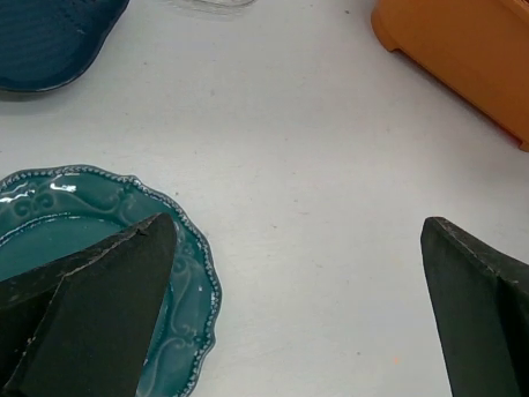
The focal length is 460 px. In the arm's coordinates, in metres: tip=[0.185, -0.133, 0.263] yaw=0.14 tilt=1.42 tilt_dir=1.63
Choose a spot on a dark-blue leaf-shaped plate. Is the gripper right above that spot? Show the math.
Dark-blue leaf-shaped plate: at (35, 14)
Going straight down, the gripper lands at: (151, 340)
Gap right in the picture ≈ -0.147 m
Gap up in the picture ≈ 0.249 m
Picture right, in the arm's axes = (cos(yaw), sin(yaw)) = (cos(0.14), sin(0.14)) = (0.990, 0.140)
Picture up, in the arm's axes = (-sin(yaw), cos(yaw)) = (-0.140, 0.990)
Move = gap right × picture right + gap up × picture up = -0.147 × (0.990, 0.140) + 0.249 × (-0.140, 0.990) = (-0.180, 0.226) m
Goal = tip + move = (0.185, -0.133) + (-0.180, 0.226) = (0.005, 0.093) m
Distance to move = √((-0.180)² + 0.226²) = 0.289 m
Lined up (within 0.02 m)? 0.289 ≥ 0.02, so no
